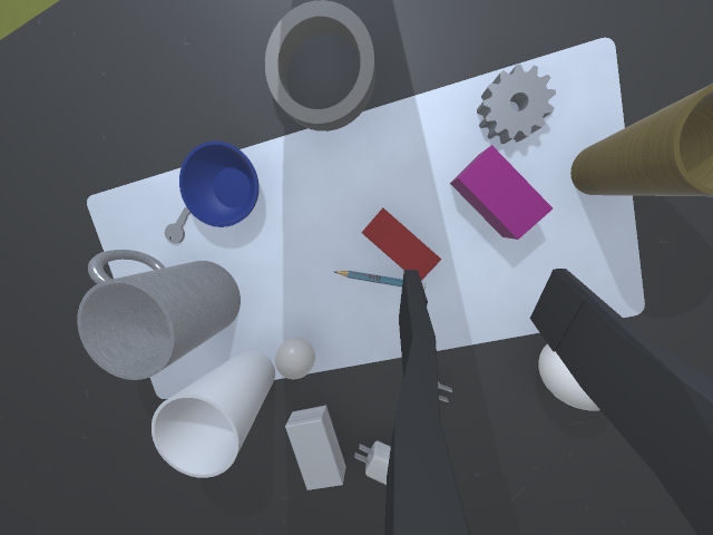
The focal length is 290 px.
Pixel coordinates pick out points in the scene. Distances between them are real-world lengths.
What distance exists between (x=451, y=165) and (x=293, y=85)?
176 millimetres

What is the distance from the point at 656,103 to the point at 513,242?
167 millimetres

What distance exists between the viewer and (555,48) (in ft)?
0.849

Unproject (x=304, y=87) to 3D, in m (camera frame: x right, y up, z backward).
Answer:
(-0.051, 0.179, -0.287)

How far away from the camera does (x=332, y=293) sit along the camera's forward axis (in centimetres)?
31.8

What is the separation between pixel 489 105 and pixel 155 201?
0.356 m

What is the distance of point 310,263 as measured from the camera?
31.6 centimetres

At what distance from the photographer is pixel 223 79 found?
29.5 centimetres

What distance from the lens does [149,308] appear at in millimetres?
306

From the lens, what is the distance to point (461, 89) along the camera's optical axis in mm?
272

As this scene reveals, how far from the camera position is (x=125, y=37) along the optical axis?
299 millimetres

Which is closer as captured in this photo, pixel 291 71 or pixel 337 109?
pixel 337 109

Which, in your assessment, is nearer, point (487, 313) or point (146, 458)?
point (487, 313)

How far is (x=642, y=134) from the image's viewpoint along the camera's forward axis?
18.9 cm

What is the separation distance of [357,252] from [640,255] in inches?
10.80

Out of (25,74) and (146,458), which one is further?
(146,458)

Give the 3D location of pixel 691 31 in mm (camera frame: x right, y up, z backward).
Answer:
(285, 200, -246)

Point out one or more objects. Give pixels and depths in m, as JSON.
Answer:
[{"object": "block", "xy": [400, 244], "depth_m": 0.282}, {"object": "cup", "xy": [654, 154], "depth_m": 0.178}, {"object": "gear", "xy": [525, 98], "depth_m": 0.254}, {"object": "ball", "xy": [294, 358], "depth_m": 0.292}, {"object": "bowl", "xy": [218, 184], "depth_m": 0.308}, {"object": "pencil", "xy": [372, 278], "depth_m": 0.303}]
